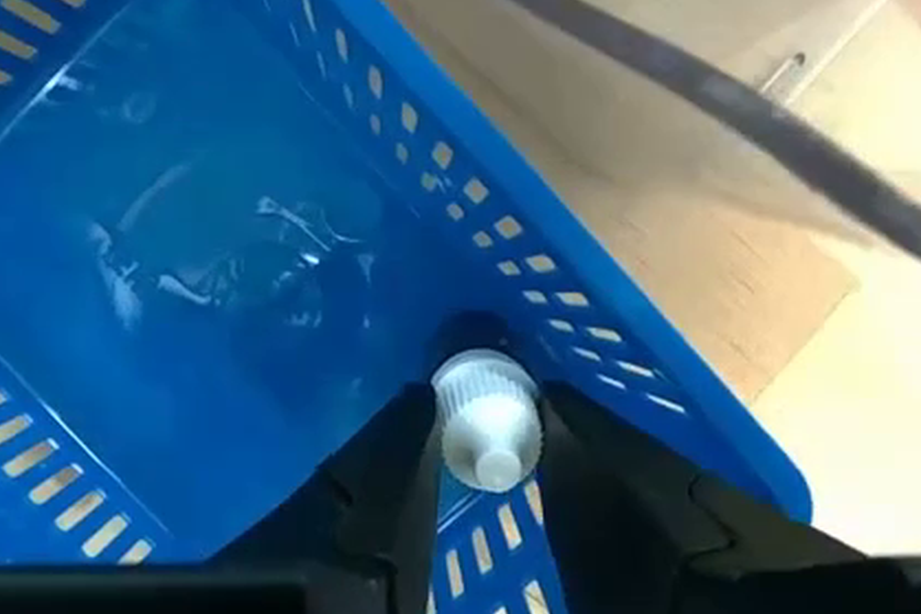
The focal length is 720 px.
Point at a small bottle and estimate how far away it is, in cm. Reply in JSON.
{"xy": [489, 419], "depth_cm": 9.9}
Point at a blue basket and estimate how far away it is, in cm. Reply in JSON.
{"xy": [132, 194], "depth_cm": 14.3}
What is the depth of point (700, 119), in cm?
14.1
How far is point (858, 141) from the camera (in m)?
0.14
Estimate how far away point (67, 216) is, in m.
0.14
